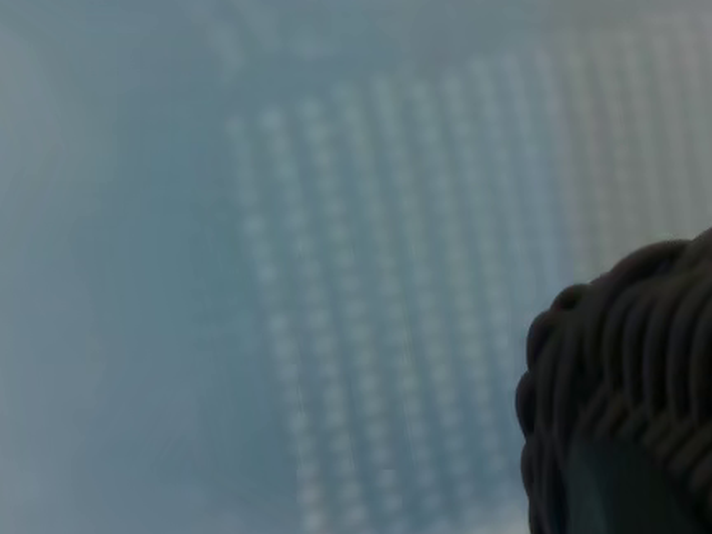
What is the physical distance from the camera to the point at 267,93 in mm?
213

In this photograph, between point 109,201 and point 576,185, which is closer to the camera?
point 109,201

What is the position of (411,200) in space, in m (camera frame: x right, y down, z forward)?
(0.015, -0.018, 0.233)

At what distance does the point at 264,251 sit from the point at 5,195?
63mm

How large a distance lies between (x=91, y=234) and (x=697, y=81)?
0.667 ft

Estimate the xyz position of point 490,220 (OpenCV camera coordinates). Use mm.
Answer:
(38, -14, 246)

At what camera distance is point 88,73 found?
19.0 cm

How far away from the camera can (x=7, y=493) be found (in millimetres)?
182

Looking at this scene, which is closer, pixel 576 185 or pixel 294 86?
pixel 294 86

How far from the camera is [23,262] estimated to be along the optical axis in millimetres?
183

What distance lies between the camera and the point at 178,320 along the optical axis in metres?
0.202

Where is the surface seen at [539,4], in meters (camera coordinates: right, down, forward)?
(0.055, -0.079, 0.255)

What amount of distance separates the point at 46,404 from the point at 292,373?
60mm

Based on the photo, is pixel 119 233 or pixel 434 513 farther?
pixel 434 513

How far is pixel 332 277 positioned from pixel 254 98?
0.166 ft

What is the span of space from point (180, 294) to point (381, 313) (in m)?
0.056

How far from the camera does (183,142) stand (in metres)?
0.202

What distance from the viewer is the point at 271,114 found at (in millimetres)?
214

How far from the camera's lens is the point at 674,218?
28.1 cm

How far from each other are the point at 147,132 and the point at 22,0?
0.040m

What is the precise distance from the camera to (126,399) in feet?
0.641
